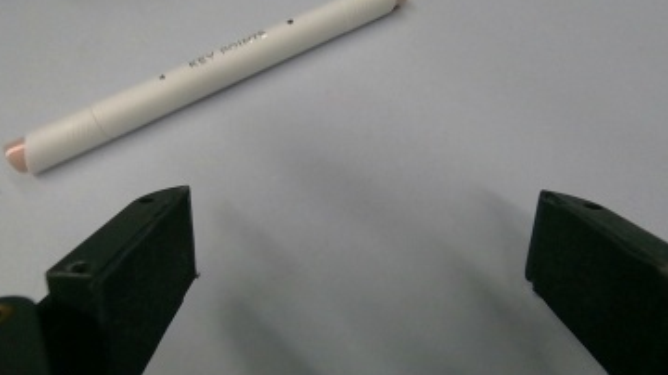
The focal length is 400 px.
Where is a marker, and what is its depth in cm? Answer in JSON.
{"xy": [65, 138], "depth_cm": 12.6}
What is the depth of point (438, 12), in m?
0.158
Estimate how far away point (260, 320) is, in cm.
11.0
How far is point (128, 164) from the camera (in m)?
0.132
